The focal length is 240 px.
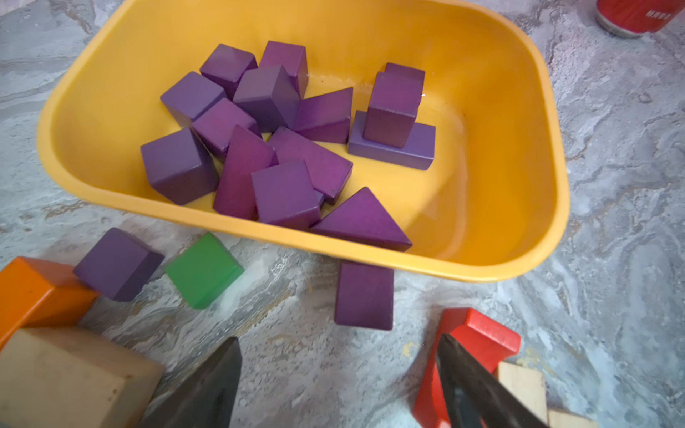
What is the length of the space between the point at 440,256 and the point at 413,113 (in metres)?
0.09

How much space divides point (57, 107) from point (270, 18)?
0.14 metres

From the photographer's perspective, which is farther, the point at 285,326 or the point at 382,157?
the point at 382,157

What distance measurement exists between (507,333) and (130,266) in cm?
20.6

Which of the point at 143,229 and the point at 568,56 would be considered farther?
the point at 568,56

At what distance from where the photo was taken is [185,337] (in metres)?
0.14

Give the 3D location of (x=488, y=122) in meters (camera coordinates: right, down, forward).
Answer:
(0.104, -0.057, 0.168)

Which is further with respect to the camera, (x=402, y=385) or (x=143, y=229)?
(x=143, y=229)

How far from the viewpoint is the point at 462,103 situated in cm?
19.0

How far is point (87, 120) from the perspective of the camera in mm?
123

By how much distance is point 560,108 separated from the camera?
0.21 m

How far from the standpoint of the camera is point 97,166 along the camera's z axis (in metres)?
0.12

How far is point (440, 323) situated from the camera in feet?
0.47

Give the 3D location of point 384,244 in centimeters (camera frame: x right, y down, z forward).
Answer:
(2.5, 1.8, 13.4)

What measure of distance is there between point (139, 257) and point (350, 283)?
4.81 inches

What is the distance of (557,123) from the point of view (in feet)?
0.40

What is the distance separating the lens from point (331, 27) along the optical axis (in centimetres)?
17.4

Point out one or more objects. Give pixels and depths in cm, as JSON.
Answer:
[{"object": "table", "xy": [612, 222], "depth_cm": 17.6}, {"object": "purple bar", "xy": [365, 295], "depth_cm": 12.3}, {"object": "red block", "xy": [478, 340], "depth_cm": 12.1}, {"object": "cube", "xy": [118, 263], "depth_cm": 13.7}, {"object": "green block", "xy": [204, 270], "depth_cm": 13.7}, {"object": "bin", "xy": [500, 148], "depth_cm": 15.2}]
